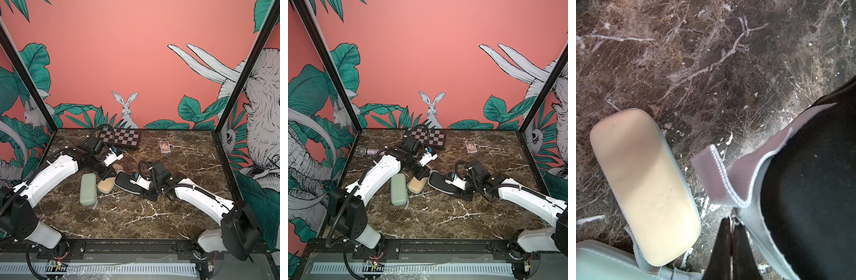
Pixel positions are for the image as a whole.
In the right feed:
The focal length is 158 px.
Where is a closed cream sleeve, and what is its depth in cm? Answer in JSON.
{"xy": [643, 183], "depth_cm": 18.4}
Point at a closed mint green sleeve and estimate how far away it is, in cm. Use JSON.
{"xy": [592, 263], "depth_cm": 17.3}
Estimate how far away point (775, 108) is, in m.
0.280
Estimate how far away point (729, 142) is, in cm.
25.7
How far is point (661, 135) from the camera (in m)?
0.211
